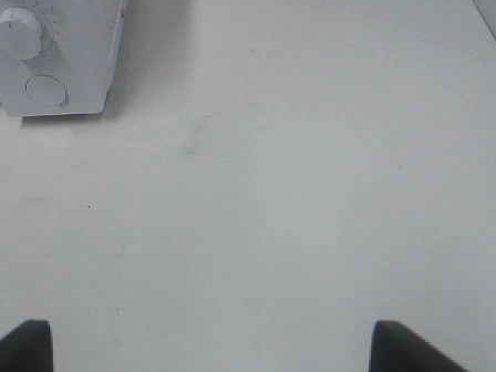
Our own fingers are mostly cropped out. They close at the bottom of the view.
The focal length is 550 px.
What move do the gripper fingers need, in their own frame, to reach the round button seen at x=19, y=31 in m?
The move is 0.143 metres to the left, 0.050 metres up and 0.357 metres forward.

